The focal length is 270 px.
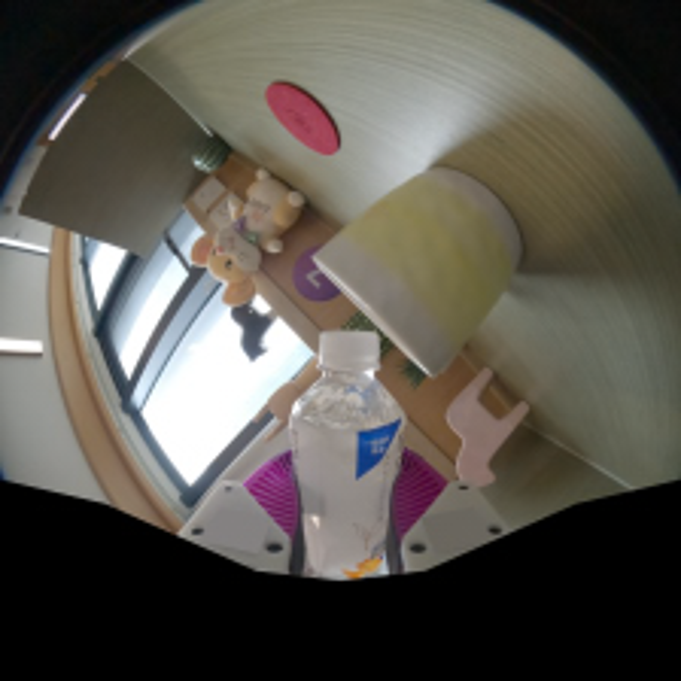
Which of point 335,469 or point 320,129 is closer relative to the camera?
point 335,469

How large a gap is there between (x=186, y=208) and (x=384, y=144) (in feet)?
2.34

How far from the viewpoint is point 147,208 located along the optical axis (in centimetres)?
50.7

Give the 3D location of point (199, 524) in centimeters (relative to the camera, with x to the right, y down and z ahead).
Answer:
(-4.8, 6.2, 6.2)

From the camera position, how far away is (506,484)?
0.32 meters

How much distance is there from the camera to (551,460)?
26.2cm

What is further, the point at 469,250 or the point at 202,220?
the point at 202,220

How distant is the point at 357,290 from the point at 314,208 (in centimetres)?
42.6

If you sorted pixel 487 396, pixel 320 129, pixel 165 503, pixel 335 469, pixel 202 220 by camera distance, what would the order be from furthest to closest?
pixel 165 503, pixel 202 220, pixel 487 396, pixel 320 129, pixel 335 469

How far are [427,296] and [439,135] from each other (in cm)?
8.2

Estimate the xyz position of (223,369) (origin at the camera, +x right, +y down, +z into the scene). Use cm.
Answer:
(-59.4, 14.9, 124.6)

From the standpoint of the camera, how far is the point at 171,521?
93.4 centimetres

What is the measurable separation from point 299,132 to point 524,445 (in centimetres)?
54.9

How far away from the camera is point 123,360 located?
1440 mm

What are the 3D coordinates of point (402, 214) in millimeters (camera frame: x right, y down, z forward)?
(27, -56, 108)

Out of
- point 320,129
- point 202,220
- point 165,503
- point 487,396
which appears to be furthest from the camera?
point 165,503

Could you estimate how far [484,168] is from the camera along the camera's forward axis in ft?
0.29

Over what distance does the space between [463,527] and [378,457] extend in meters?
0.04

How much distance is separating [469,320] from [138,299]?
77.99 inches

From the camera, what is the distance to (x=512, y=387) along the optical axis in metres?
0.34

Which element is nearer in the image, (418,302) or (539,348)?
(418,302)

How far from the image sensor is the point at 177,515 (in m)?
1.06

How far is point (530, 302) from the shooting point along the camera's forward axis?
0.477ft
